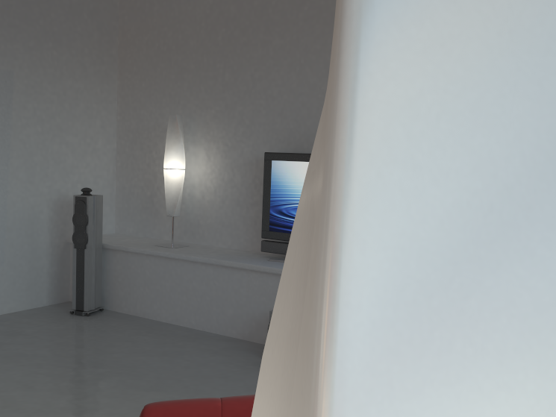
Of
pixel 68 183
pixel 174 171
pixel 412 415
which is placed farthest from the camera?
pixel 68 183

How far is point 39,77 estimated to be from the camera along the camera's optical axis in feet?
20.3

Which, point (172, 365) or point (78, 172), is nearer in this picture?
point (172, 365)

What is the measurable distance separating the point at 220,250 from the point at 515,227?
589cm

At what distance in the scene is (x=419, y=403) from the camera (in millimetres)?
281

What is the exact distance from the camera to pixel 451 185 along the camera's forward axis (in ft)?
0.95

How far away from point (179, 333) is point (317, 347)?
551cm

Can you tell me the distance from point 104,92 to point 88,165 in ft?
2.57

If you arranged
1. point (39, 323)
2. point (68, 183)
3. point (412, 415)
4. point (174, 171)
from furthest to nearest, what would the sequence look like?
point (68, 183)
point (174, 171)
point (39, 323)
point (412, 415)

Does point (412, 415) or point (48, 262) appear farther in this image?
point (48, 262)

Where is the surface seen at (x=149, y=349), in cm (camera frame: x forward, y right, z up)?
(512, -100, -110)

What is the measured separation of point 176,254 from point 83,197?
3.40 ft

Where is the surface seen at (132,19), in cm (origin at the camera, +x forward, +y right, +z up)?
(684, -150, 196)

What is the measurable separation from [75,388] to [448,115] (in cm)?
432

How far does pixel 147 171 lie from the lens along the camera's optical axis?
6.82 m

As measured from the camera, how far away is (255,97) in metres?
6.06

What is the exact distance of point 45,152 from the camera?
630cm

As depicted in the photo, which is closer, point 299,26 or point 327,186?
point 327,186

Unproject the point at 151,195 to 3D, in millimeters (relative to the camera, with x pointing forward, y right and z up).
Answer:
(6808, -1308, 138)

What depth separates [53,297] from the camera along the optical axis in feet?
21.3

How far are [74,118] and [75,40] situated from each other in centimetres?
75

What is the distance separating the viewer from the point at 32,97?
6130 millimetres

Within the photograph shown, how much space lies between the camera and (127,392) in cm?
418
